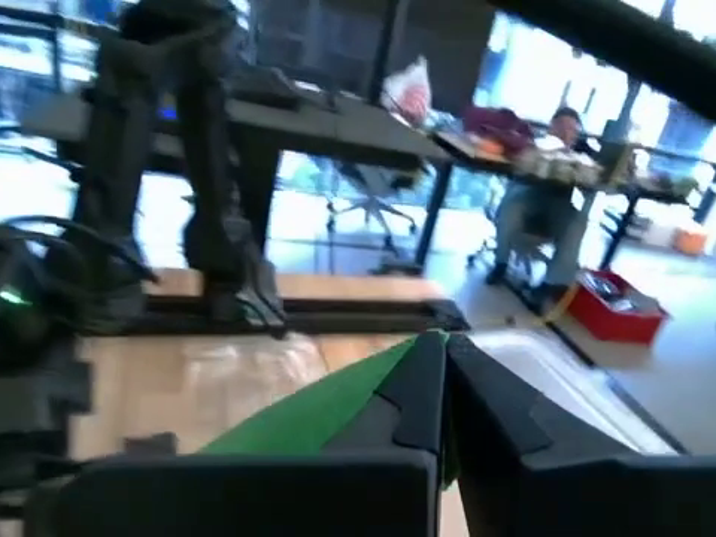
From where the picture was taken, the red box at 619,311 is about 2.66 m away.
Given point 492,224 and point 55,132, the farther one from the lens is point 492,224.
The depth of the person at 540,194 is 2.76 m.
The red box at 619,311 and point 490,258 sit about 0.85 m from each other.
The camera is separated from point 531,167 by 2.31 m.
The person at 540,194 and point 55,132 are 2.50 m apart.
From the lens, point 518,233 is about 2.86 m away.
